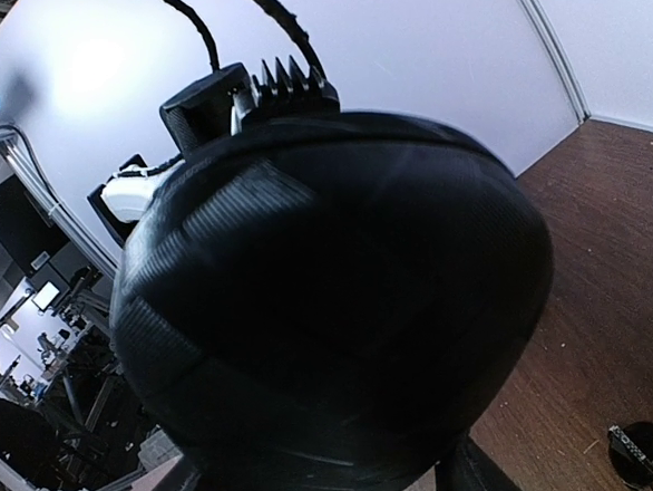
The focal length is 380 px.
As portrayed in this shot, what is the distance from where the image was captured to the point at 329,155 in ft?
0.160

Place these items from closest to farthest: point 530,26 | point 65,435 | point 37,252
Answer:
point 530,26
point 37,252
point 65,435

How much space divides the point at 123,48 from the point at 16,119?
28.0 cm

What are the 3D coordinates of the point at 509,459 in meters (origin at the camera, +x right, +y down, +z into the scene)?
(0.184, 0.214, 0.307)

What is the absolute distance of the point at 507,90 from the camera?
0.669m

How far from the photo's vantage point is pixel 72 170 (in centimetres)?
61.6

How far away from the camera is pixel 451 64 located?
25.12 inches

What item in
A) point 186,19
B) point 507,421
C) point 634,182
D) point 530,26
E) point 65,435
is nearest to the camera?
point 507,421

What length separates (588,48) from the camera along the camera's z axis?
53.9cm

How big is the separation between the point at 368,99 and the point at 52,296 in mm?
4208

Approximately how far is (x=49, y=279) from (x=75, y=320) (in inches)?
21.71

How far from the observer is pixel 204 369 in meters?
0.053

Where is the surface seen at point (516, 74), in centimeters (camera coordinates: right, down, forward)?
(39.0, -35.3, 65.7)

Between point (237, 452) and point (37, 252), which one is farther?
point (37, 252)

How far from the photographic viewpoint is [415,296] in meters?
0.052

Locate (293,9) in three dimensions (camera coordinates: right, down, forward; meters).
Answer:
(-0.057, -0.411, 0.571)

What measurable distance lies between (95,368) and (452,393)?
4.537 m

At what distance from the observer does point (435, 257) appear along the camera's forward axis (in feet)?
0.166

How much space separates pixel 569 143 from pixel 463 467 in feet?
2.494

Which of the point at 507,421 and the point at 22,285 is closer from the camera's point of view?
the point at 507,421

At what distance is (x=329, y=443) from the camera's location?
0.061 m

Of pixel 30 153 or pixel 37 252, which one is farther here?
pixel 37 252

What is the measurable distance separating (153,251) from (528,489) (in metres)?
0.383
